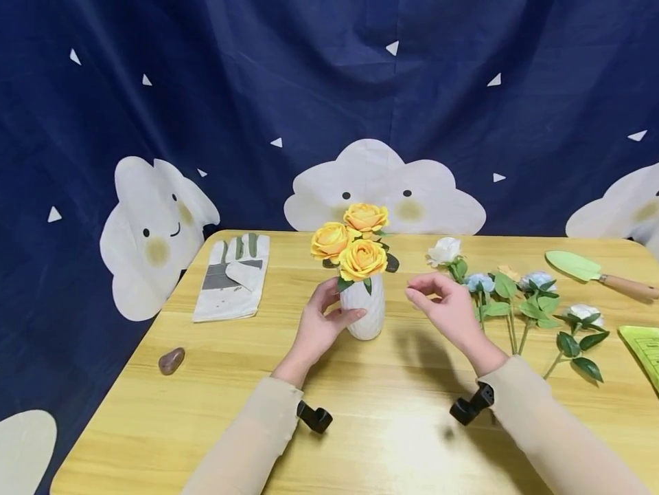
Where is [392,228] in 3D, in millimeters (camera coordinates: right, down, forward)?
(149, -49, 747)

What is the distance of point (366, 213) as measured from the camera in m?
0.399

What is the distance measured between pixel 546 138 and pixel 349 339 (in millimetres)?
530

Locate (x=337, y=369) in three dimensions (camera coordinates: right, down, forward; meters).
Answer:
(0.014, 0.225, 0.537)

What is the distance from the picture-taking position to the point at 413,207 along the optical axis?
0.710 m

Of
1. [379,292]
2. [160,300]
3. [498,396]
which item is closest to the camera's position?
[498,396]

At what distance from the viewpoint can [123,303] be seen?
1.860 ft

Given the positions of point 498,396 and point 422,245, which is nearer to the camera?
point 498,396

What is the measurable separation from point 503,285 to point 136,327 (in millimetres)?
677

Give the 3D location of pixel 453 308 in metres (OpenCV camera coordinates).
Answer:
(0.158, 0.086, 0.403)

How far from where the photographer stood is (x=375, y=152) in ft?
2.044

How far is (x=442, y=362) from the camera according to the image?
0.523 m

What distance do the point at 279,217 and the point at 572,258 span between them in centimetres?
65.4

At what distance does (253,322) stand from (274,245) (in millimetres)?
221

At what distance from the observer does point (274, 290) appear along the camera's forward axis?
66.1 centimetres

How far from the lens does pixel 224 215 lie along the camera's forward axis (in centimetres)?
81.6

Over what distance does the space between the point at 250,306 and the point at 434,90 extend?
544 mm

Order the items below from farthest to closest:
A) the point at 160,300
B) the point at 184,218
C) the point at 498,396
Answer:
the point at 184,218 → the point at 160,300 → the point at 498,396

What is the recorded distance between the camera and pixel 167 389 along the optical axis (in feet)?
1.757

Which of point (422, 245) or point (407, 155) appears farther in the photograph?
point (422, 245)

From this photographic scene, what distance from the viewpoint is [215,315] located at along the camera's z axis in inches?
25.30

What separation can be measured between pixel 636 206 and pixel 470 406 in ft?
1.919

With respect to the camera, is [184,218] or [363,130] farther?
[184,218]
